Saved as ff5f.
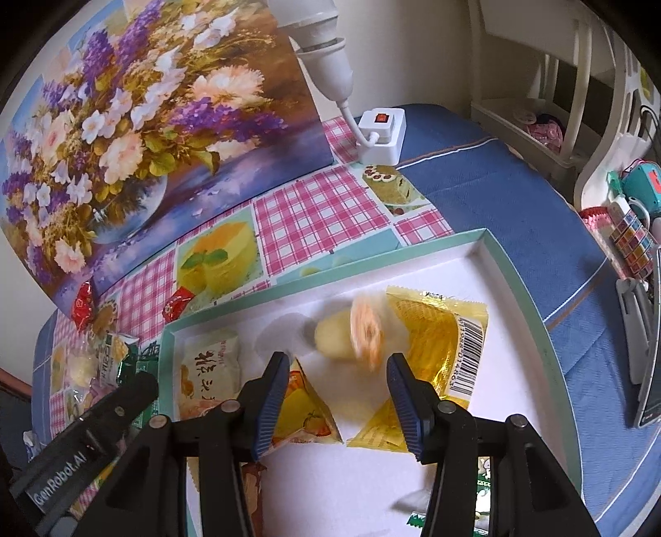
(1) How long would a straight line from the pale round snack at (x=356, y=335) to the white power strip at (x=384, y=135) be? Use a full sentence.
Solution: Measured in 3D, the distance from the pale round snack at (x=356, y=335) to the white power strip at (x=384, y=135) is 22.0cm.
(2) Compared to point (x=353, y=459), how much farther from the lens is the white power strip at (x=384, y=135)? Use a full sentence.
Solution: Compared with point (x=353, y=459), the white power strip at (x=384, y=135) is farther from the lens by 9.8cm.
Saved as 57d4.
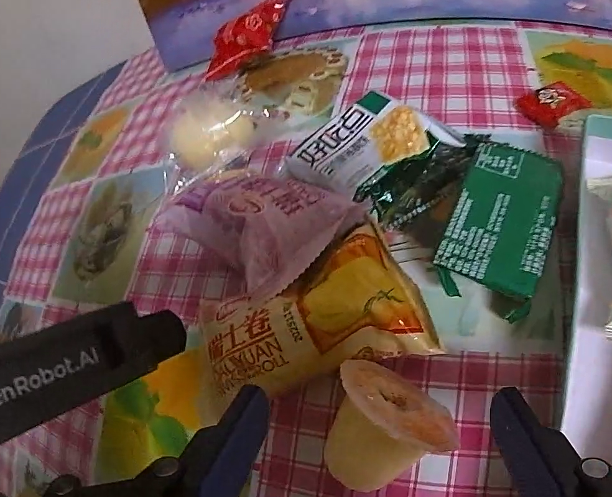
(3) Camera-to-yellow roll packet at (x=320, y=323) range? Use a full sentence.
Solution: In this image, the depth of the yellow roll packet at (x=320, y=323) is roughly 12.8cm.
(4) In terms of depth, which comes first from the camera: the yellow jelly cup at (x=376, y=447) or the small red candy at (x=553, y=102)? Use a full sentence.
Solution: Between the yellow jelly cup at (x=376, y=447) and the small red candy at (x=553, y=102), the one that comes first in depth is the yellow jelly cup.
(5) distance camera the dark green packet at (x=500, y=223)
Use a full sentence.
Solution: The dark green packet at (x=500, y=223) appears at a camera distance of 13.5cm.
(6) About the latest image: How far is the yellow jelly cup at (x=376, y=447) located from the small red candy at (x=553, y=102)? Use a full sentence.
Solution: The distance separating the yellow jelly cup at (x=376, y=447) and the small red candy at (x=553, y=102) is roughly 19.4cm.
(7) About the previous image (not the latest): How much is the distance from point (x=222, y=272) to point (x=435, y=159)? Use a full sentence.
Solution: Between point (x=222, y=272) and point (x=435, y=159), the distance is 27.8cm.
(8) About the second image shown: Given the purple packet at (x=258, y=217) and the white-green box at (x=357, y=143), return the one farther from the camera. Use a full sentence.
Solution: As for the purple packet at (x=258, y=217) and the white-green box at (x=357, y=143), the farther away is the white-green box.
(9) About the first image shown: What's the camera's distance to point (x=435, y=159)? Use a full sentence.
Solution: From the lens, point (x=435, y=159) is about 26.3cm away.
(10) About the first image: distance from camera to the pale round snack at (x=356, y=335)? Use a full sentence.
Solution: The range from the camera to the pale round snack at (x=356, y=335) is 15.7cm.
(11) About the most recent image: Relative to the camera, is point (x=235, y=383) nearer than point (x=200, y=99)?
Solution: Yep
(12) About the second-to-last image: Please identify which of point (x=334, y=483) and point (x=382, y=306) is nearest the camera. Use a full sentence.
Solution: Of point (x=334, y=483) and point (x=382, y=306), the shallower in depth is point (x=334, y=483).
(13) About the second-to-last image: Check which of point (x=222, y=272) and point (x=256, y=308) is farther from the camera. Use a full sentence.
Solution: Of the two, point (x=222, y=272) and point (x=256, y=308), the farther is point (x=222, y=272).
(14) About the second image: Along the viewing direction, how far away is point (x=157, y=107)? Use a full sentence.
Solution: The photo places point (x=157, y=107) at a depth of 35.4cm.
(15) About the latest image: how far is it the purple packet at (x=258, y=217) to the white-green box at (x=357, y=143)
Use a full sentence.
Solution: The purple packet at (x=258, y=217) and the white-green box at (x=357, y=143) sit about 6.9cm from each other.
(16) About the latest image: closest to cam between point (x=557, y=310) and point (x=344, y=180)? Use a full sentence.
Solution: Of point (x=344, y=180) and point (x=557, y=310), the one nearer the lens is point (x=557, y=310).
